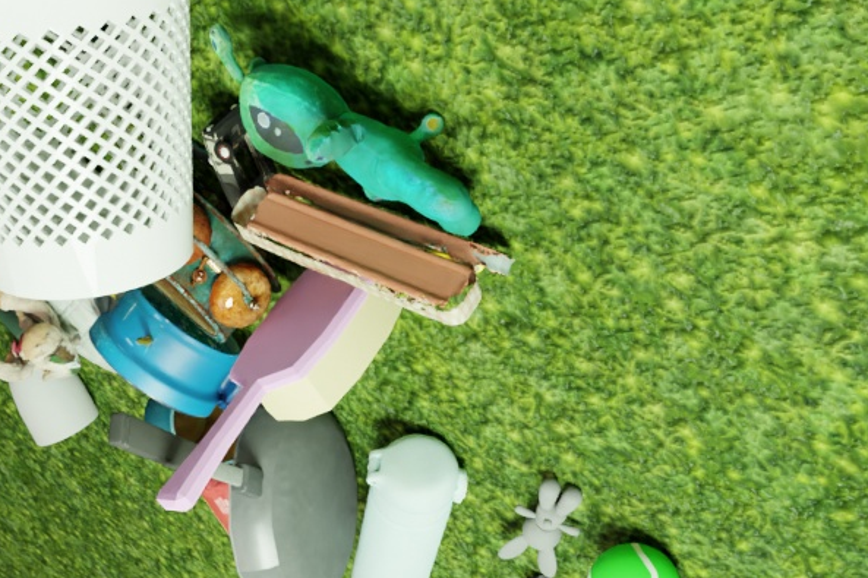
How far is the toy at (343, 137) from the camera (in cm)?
81.1
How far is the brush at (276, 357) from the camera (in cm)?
90.4
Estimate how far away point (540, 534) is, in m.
0.980
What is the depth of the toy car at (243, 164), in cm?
92.5
